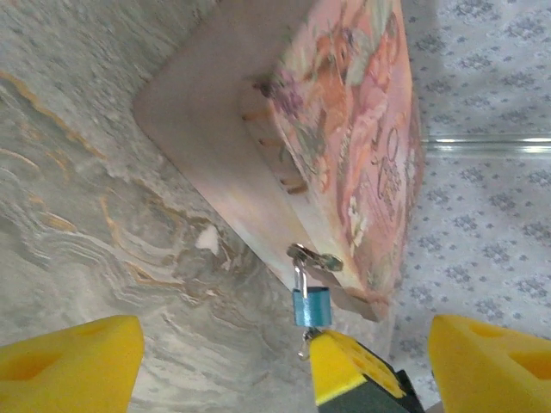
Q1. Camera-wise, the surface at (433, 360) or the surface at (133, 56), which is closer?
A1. It looks like the surface at (433, 360) is nearer.

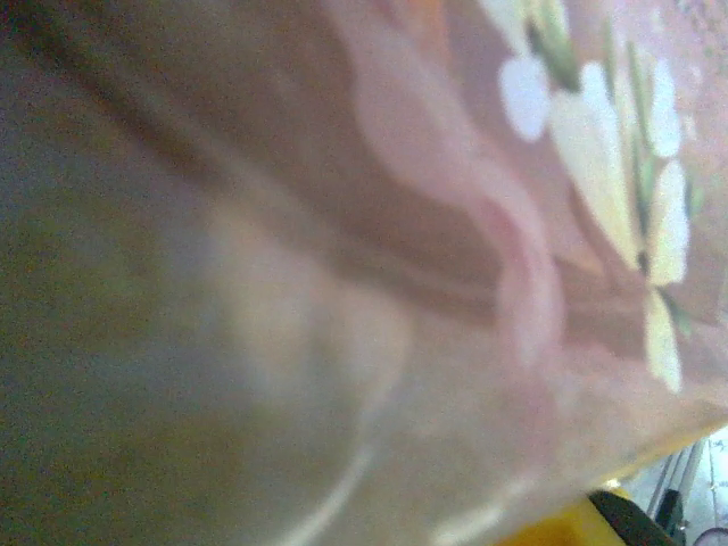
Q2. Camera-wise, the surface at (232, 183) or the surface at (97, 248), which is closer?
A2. It looks like the surface at (97, 248) is nearer.

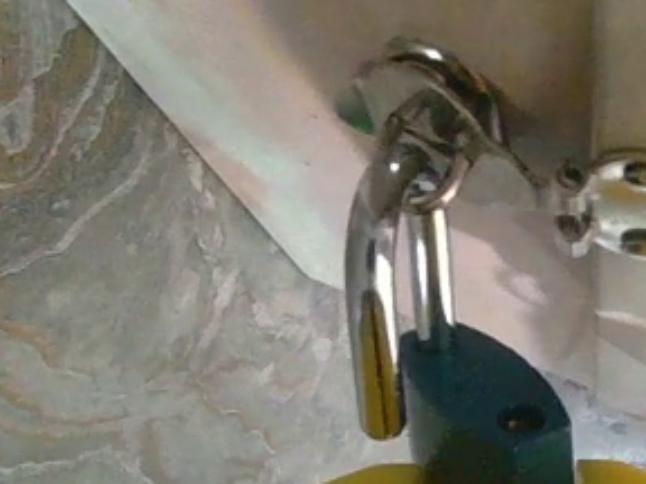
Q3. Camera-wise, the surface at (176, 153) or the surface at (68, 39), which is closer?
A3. It looks like the surface at (68, 39) is nearer.

